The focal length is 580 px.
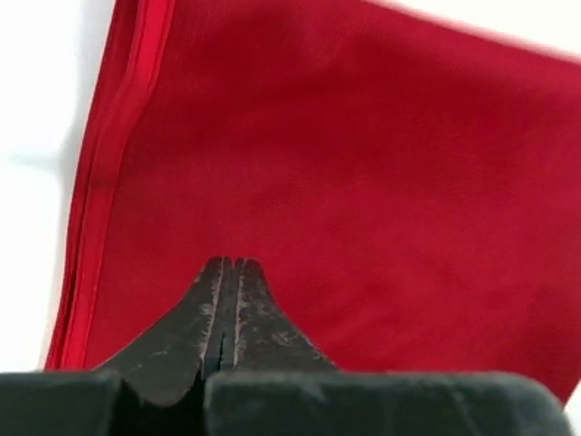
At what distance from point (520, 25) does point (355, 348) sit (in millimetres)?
137

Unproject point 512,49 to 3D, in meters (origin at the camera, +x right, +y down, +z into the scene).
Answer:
(0.077, -0.059, 0.203)

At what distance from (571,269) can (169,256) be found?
0.181 metres

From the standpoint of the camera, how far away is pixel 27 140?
0.160 m

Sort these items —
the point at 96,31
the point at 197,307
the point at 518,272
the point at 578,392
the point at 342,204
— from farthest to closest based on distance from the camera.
the point at 578,392 > the point at 518,272 > the point at 342,204 > the point at 96,31 > the point at 197,307

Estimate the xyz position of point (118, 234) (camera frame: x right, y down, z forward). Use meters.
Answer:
(-0.056, 0.005, 0.183)

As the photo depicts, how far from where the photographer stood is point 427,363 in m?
0.259

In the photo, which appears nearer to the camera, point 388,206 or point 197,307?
point 197,307

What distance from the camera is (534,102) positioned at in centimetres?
21.3

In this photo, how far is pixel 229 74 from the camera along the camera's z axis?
16.9cm

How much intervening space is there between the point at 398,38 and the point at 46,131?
0.365 feet

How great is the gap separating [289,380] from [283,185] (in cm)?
16.4

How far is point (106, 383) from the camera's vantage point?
1.44 inches

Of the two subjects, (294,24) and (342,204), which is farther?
(342,204)

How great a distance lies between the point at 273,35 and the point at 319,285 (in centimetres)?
9.5

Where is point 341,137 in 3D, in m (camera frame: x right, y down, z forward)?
(0.017, -0.027, 0.196)

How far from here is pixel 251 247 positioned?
201 millimetres

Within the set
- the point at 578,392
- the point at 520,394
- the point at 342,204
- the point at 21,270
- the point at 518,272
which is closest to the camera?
the point at 520,394

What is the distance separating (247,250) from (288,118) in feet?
0.158

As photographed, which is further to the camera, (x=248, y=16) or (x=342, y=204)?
(x=342, y=204)

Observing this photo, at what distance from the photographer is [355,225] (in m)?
0.213

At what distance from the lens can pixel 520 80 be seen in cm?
20.6

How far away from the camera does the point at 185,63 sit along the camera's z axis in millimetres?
163
